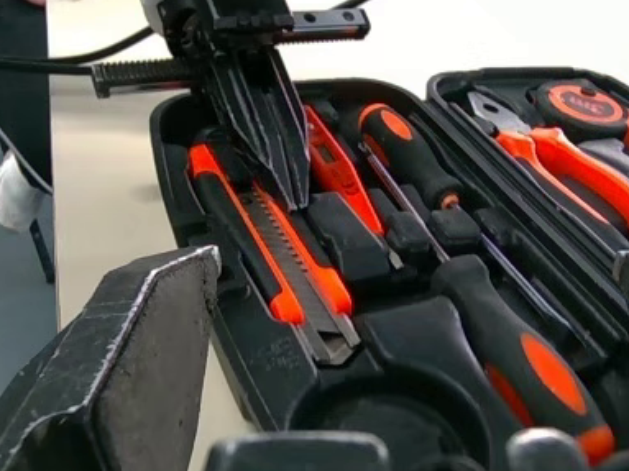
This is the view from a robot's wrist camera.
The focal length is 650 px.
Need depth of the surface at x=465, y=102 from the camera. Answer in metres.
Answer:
Approximately 0.37m
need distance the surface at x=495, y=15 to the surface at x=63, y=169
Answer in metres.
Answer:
Approximately 0.40m
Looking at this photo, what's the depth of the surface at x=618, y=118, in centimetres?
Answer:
Approximately 36cm
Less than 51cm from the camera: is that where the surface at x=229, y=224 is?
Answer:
Yes
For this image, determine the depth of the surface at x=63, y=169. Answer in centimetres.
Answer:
Approximately 31cm
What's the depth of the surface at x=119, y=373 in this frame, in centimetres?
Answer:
Approximately 6cm
